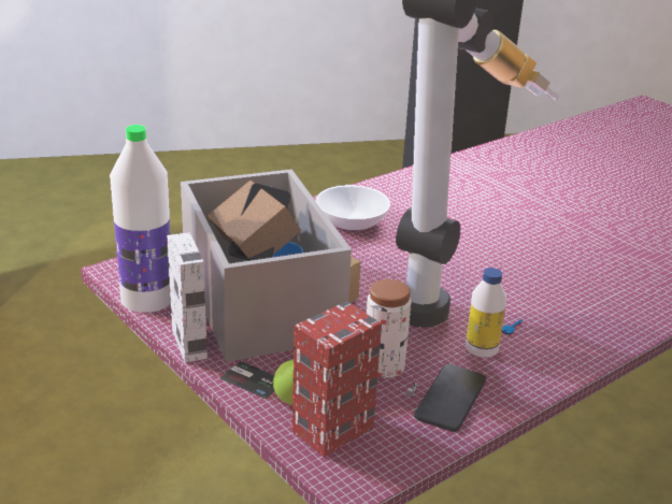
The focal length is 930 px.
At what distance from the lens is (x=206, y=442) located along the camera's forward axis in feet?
7.821

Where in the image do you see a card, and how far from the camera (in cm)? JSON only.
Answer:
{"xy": [251, 379], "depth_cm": 141.9}

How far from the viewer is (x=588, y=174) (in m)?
2.123

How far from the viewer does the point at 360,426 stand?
1.308 m

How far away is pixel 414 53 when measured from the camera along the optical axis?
287.4cm

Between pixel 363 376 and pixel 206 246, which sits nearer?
pixel 363 376

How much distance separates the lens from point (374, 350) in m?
1.258

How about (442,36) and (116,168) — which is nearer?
(442,36)

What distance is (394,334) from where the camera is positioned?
1.390m

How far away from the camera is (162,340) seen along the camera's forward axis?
1500mm

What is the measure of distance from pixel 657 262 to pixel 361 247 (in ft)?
1.868

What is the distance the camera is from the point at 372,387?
1290 mm

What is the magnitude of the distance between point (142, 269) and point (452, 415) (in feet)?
1.813

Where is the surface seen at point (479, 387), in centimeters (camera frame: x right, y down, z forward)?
(21.7, 20.5, 141.2)

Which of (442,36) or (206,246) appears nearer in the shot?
(442,36)

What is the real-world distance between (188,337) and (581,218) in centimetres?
91.0

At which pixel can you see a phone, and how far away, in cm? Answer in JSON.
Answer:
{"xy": [449, 398], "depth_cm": 138.7}

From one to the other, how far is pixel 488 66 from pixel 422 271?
0.437 m

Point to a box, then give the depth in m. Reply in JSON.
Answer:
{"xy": [187, 297], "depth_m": 1.393}

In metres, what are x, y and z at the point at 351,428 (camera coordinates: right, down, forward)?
(0.021, 0.244, 1.294)

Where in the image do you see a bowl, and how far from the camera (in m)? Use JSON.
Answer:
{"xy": [353, 206], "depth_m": 1.910}
